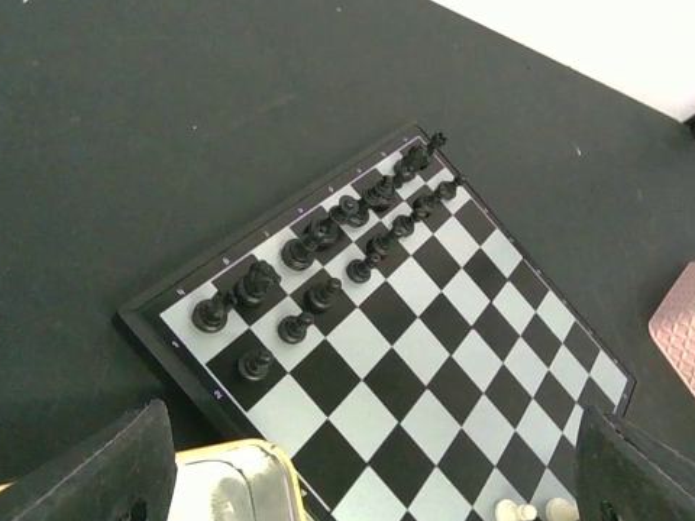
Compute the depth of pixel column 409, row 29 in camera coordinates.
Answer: 21.4 inches.
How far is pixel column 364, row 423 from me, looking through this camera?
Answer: 12.2 inches.
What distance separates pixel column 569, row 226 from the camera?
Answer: 20.8 inches.
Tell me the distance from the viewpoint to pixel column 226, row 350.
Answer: 11.4 inches.
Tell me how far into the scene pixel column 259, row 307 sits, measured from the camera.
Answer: 12.2 inches.
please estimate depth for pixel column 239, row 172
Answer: 14.3 inches.
